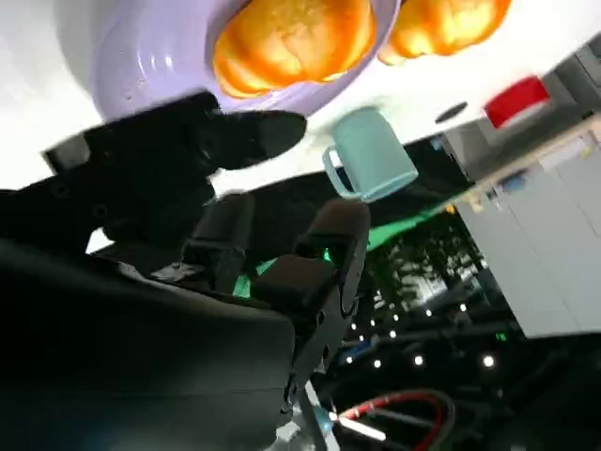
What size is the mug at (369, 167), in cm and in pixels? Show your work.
Actual span ≈ 11.1 cm
Edge pixels: (340, 120), (386, 196)
Span in the image = sqrt((386 - 340)^2 + (196 - 120)^2) = 89 px
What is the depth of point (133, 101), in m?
0.225
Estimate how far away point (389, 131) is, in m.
0.436
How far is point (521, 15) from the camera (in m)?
0.387
